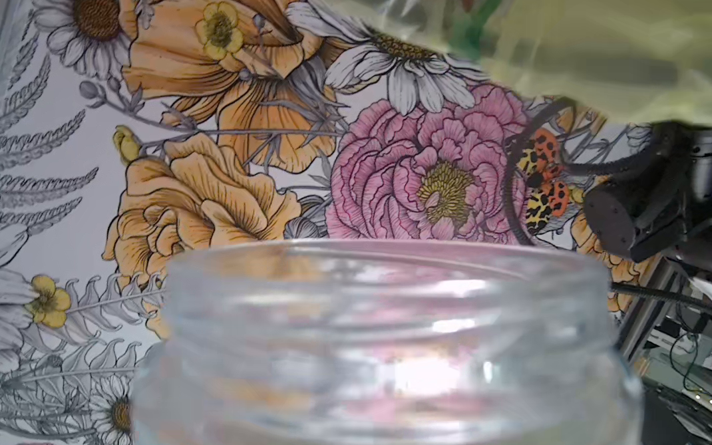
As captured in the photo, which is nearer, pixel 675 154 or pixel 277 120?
pixel 675 154

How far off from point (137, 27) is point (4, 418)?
1.716 feet

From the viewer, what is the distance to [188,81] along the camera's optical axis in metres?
0.603

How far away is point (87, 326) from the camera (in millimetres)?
631

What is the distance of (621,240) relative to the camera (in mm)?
391

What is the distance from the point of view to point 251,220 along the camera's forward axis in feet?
2.096

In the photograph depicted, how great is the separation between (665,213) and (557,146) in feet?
1.095

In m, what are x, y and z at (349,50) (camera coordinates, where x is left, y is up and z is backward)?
(0.006, 0.213, -0.624)

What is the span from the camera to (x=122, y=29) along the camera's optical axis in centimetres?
58.5

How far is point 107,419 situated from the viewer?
0.651m

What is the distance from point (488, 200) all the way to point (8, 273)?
0.668 metres

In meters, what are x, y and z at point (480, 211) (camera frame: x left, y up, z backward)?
(-0.195, 0.013, -0.687)

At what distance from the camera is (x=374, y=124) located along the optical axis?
64.3 centimetres

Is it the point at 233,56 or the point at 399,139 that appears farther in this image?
the point at 399,139

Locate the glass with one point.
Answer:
(386,399)

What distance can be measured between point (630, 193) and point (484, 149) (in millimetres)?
316

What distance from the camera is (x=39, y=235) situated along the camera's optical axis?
1.996ft
